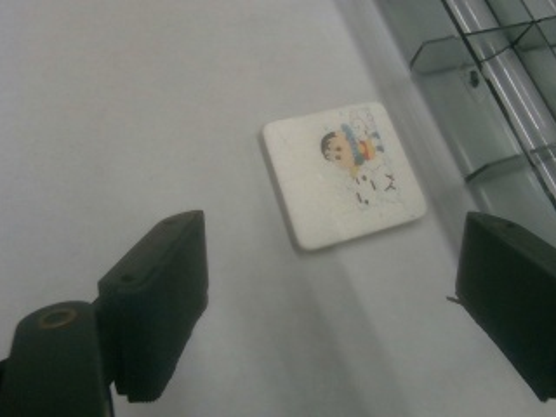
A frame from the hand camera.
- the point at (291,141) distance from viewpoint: 6 in
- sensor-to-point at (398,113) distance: 7 in
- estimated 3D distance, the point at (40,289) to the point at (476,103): 8 in
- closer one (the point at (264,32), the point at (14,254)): the point at (14,254)
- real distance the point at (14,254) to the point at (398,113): 7 in
